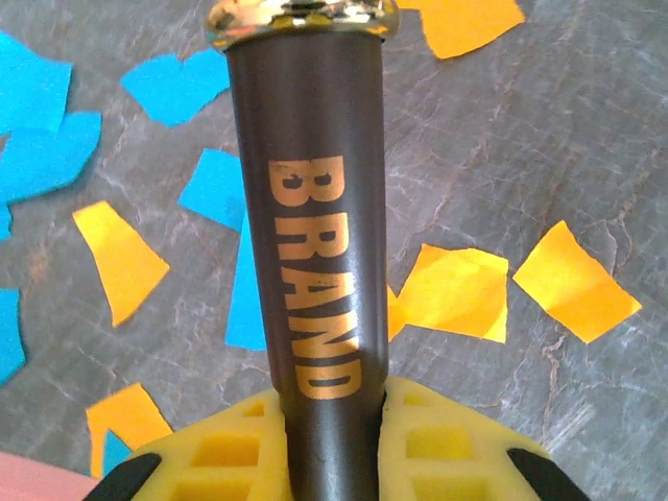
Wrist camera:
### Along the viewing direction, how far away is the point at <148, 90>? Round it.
approximately 25 cm

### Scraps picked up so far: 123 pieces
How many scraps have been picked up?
123 pieces

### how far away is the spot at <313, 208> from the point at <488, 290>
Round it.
approximately 18 cm

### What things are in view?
A dark cylinder with a gold end, blue and orange scraps, yellow gripper fingers, a grey marbled surface

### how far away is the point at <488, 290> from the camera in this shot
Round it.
approximately 22 cm

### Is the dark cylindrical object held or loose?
Held

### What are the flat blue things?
They look like torn or cut pieces of blue paper.

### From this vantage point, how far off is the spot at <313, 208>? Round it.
approximately 6 cm

